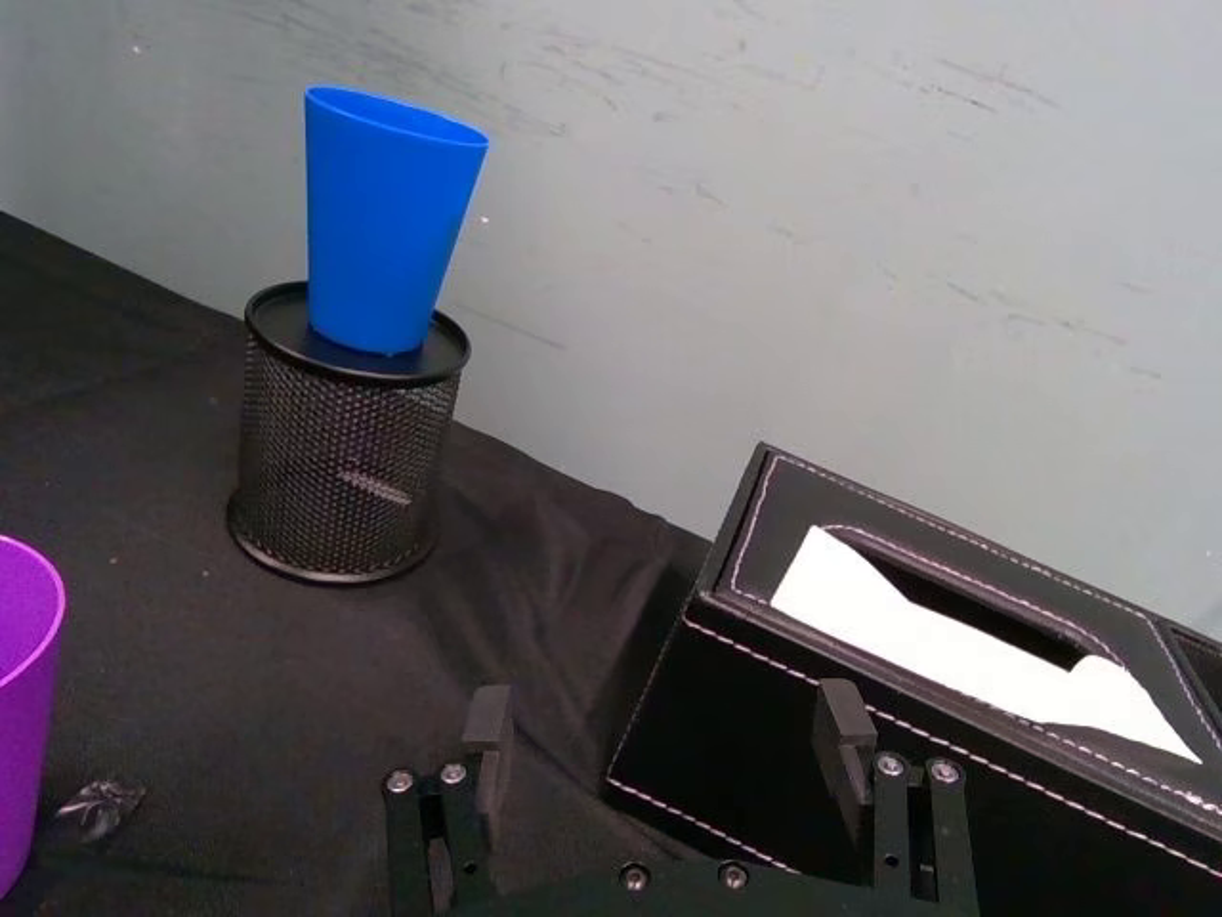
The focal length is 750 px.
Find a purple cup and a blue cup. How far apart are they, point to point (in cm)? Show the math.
Purple cup: pixel (31, 587), depth ≈ 17.1 cm
Blue cup: pixel (392, 167), depth ≈ 24.0 cm
Gap across the image ≈ 13.8 cm
Depth gap = 24.0 - 17.1 = 6.9 cm
Straight-line distance = sqrt(gap across the image^2 + depth gap^2) = sqrt(13.8^2 + 6.9^2) = 15.4 cm
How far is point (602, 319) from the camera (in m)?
0.72
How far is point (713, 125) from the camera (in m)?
0.62
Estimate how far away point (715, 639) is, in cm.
21.5
